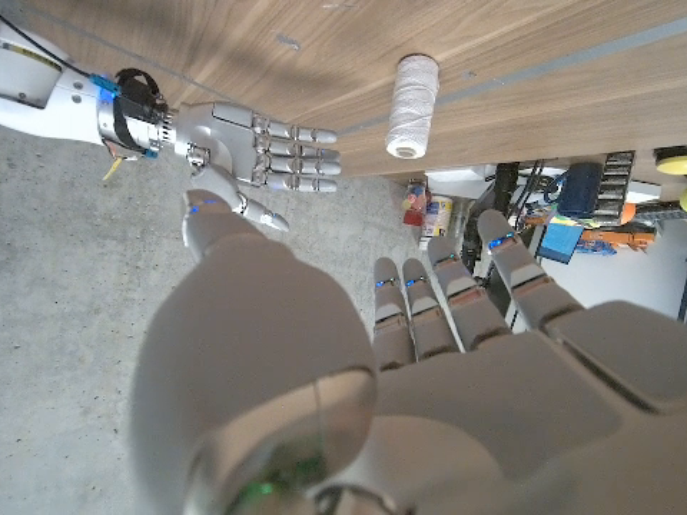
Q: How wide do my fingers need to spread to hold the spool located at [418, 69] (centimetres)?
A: 4.7
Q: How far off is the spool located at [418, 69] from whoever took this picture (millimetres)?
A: 368
